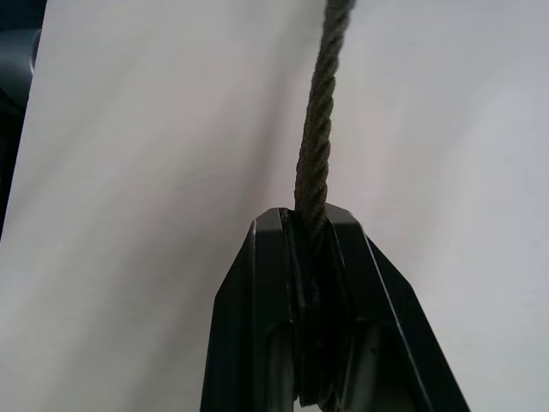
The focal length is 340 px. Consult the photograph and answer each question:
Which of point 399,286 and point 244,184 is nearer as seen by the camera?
point 399,286

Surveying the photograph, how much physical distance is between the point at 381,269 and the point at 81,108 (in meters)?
0.168

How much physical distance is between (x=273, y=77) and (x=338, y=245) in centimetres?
12.8

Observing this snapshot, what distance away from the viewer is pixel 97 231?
14.7 centimetres

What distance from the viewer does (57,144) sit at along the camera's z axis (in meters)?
0.162

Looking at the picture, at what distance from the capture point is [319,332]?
0.061 m

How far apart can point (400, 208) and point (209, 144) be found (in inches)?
3.61

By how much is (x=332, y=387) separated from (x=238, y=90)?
0.468 ft

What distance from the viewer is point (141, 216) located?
0.149 m

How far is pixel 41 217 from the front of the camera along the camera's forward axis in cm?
15.0

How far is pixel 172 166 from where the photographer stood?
157mm

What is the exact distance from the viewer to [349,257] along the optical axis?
0.064 metres

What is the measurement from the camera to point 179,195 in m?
0.151

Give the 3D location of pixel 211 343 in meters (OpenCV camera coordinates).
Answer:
(-0.011, 0.025, 0.058)

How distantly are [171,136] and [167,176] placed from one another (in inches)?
0.81

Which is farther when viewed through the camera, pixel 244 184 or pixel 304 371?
pixel 244 184

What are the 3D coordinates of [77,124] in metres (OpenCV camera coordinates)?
(-0.097, -0.038, 0.165)

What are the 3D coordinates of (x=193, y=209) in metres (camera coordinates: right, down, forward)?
(-0.035, 0.004, 0.148)

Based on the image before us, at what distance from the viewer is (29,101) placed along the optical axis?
169 millimetres

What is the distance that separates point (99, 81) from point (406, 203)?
6.43 inches
